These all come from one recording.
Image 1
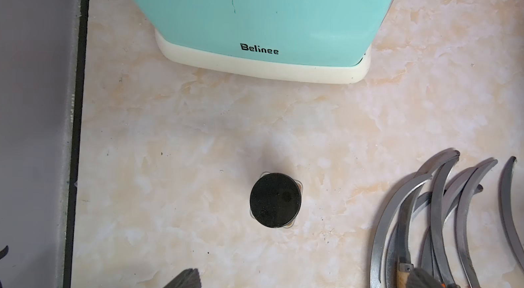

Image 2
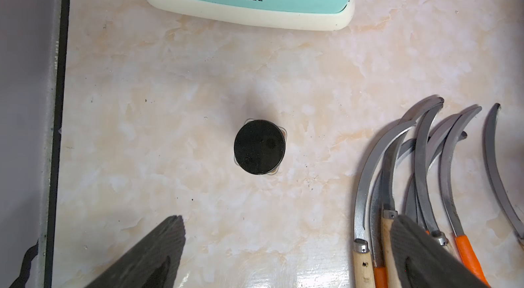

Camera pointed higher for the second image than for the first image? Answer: no
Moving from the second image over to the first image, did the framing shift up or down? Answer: up
